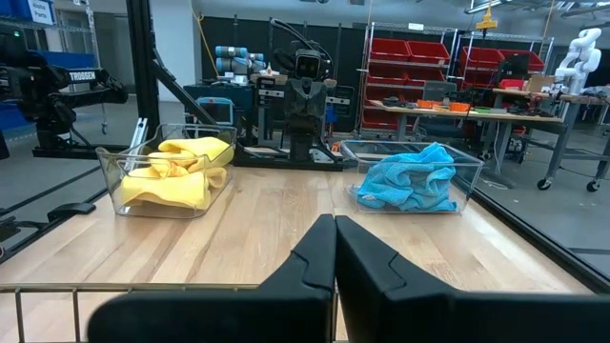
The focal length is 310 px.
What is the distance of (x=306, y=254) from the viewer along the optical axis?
0.074m

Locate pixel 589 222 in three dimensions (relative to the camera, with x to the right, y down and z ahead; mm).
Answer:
(2241, 400, 2430)

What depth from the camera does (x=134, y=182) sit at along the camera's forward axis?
0.476 meters

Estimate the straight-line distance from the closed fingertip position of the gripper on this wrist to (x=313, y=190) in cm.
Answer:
52.6

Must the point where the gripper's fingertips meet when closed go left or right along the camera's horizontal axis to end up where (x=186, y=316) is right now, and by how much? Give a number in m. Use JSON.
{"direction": "left", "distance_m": 0.025}

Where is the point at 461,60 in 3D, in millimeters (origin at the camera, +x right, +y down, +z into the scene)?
(1989, -1437, 3951)

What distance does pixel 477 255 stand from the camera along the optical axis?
17.17 inches

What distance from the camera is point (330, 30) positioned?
3.906m

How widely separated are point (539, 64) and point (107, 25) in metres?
5.495

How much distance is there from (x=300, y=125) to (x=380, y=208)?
0.941 ft

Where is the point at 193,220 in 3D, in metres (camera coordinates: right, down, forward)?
(-0.179, 0.076, 0.484)

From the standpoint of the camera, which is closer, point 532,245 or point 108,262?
point 108,262

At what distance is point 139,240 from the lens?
42.3 centimetres

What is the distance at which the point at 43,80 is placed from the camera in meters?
0.653

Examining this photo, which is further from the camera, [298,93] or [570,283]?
[298,93]

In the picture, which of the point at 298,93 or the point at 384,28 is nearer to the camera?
the point at 298,93

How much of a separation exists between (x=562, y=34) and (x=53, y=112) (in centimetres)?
543.8

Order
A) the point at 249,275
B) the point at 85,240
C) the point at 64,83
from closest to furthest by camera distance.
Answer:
the point at 249,275 < the point at 85,240 < the point at 64,83

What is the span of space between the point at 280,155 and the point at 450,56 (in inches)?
148.77

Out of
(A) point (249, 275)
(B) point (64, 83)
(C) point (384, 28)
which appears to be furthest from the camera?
(C) point (384, 28)

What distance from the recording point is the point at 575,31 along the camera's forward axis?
13.177ft

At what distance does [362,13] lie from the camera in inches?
156.95

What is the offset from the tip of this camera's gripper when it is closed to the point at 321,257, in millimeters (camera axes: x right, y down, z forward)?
(-7, 2, -36)

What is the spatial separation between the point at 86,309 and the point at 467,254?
467mm

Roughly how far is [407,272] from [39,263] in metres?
0.461

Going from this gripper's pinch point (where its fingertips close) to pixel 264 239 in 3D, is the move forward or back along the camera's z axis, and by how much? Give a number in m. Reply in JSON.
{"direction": "forward", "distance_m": 0.336}

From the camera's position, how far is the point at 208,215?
50.4 cm
